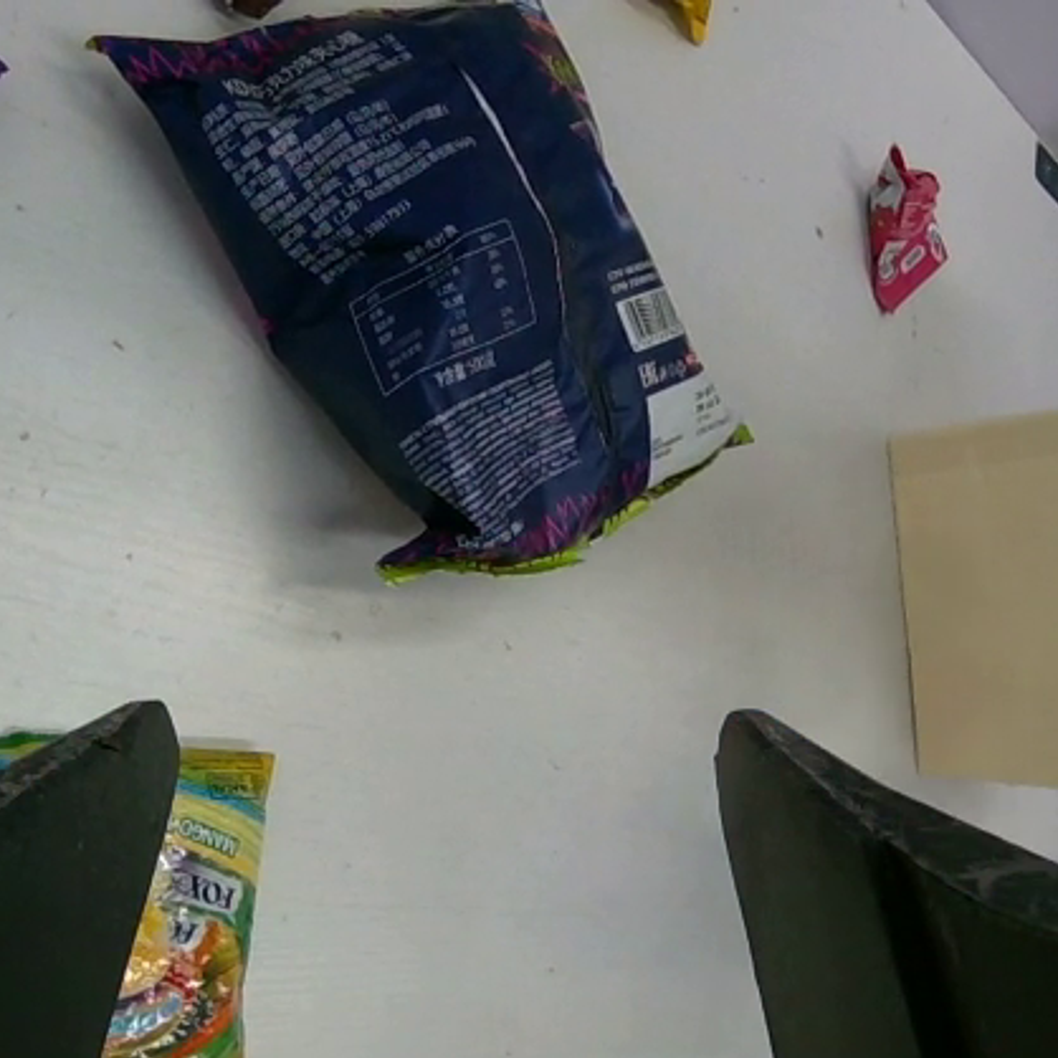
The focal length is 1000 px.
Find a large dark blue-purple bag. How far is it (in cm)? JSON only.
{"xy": [398, 170], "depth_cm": 30.5}
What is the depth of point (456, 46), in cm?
32.6
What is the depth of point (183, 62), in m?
0.298
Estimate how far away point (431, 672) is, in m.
0.388
